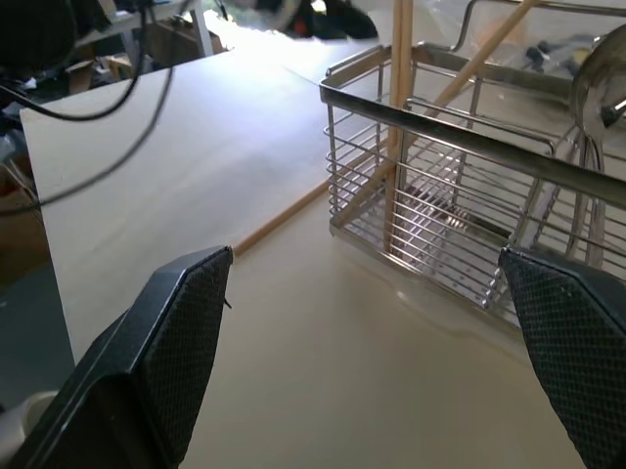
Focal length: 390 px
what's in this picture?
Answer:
a wire metal basket holding utensils and wooden sticks sits on a pale tabletop, with two dark gripper fingers in the foreground.
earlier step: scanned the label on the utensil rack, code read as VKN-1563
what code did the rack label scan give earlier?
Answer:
the rack label scan gave VKN-1563.
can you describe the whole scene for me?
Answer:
two black textured gripper fingers reach over a pale table toward a wire metal basket on the right. the basket has metal utensils and light wooden sticks in it, and another wooden stick lies on the table. dark cables hang across the upper left, with a cluttered, blurry background behind.
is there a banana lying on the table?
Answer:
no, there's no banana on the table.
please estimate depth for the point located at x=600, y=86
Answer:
180 mm
